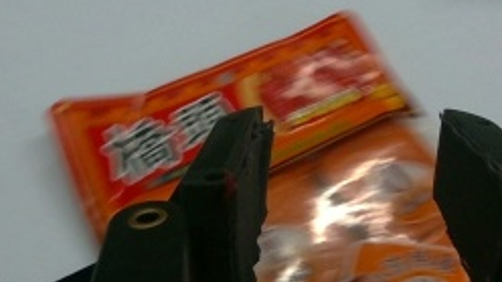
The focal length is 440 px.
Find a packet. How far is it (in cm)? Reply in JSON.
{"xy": [316, 76], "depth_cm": 26.5}
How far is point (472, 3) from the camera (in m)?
0.366
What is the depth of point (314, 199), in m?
0.200
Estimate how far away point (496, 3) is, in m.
0.370
